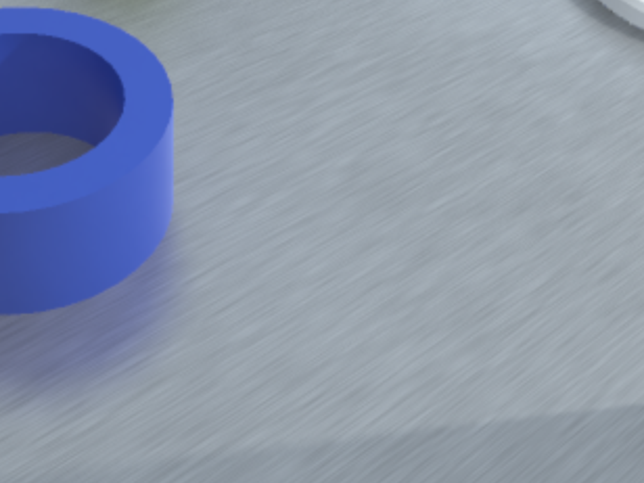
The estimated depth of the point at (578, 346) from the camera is 377 millimeters.
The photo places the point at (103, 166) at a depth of 348 millimeters.
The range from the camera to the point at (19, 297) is 360 millimeters.
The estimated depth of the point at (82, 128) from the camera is 421 millimeters.
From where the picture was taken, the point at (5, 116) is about 418 millimeters away.
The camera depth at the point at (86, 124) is 418 millimeters.
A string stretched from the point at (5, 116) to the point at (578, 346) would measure 230 millimeters.
